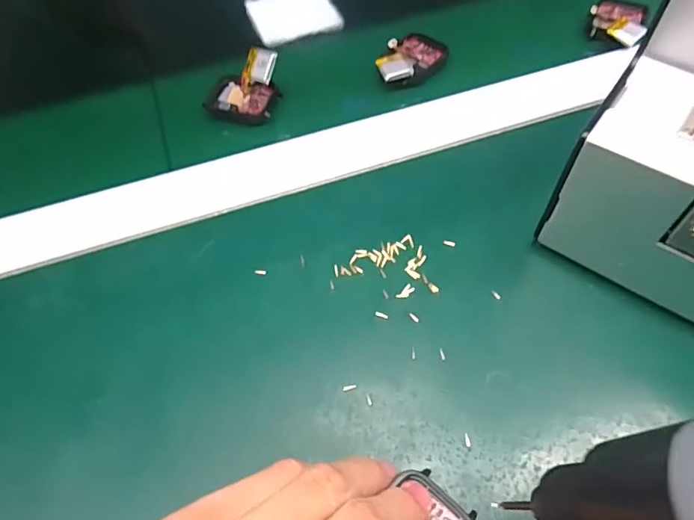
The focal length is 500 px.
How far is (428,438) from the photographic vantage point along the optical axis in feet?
0.707

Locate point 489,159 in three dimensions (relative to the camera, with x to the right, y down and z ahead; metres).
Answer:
(0.084, -0.059, 0.297)

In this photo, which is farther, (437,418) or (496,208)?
(496,208)

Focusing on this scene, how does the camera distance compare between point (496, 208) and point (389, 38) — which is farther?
point (389, 38)

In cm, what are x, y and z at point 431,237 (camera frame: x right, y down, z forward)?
(4.5, -1.2, 26.9)

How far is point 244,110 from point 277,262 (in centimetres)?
11.9

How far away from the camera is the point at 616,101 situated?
0.209 m

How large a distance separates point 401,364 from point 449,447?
41 mm

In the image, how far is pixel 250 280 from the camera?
0.853 feet

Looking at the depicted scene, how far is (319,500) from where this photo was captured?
0.500 feet

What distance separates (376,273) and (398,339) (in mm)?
37

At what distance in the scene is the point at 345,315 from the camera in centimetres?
24.6

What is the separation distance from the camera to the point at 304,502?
15.1cm

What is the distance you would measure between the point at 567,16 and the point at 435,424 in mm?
324

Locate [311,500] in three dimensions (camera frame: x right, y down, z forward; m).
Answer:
(-0.011, 0.073, 0.152)

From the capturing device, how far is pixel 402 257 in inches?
10.36

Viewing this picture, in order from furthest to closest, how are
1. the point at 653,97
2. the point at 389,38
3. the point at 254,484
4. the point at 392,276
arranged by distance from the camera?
the point at 389,38 > the point at 392,276 > the point at 653,97 > the point at 254,484

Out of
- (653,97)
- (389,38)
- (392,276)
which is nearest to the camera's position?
(653,97)

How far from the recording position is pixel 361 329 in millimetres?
242

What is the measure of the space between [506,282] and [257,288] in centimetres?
12.5

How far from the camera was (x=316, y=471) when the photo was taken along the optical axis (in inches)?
6.32

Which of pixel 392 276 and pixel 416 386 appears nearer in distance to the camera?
pixel 416 386
